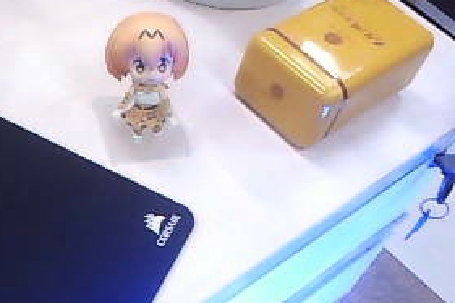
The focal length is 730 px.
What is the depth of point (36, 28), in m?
0.60
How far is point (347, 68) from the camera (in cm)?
53.6
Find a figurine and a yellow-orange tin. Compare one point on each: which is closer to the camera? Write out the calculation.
Figurine: at (148, 49), depth ≈ 47.0 cm
Yellow-orange tin: at (324, 65), depth ≈ 53.3 cm
Comparison: 47.0 < 53.3
Closer: figurine
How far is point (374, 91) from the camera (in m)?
0.57
